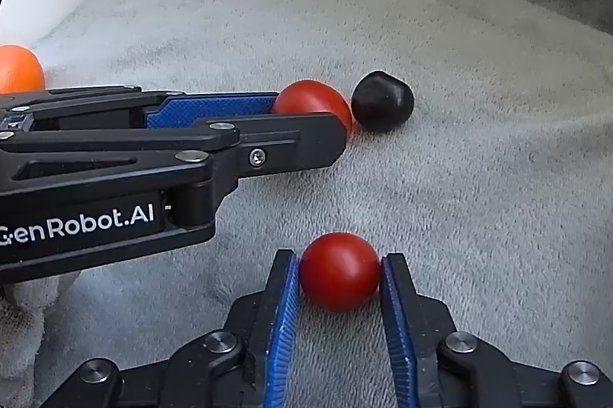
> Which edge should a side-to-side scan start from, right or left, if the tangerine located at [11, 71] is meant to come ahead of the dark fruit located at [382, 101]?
left
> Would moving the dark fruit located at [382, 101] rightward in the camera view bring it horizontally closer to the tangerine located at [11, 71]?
no
